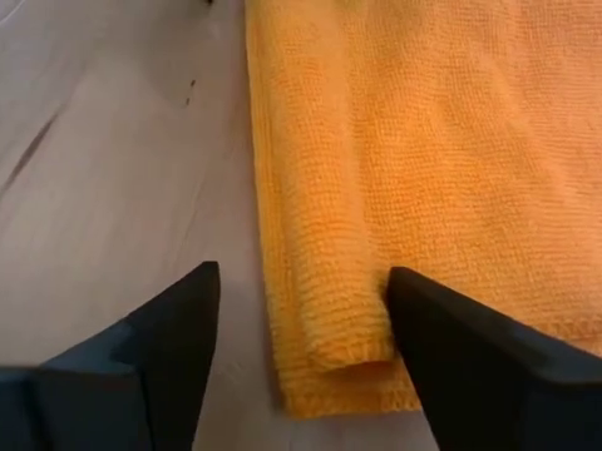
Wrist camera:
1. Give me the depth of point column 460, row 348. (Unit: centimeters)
roughly 7.4 cm
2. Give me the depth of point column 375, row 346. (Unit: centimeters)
roughly 9.5 cm
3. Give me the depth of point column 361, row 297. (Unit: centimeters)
roughly 9.8 cm
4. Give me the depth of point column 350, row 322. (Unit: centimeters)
roughly 9.5 cm
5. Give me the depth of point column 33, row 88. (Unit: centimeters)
roughly 11.5 cm
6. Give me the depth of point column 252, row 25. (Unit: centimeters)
roughly 13.7 cm
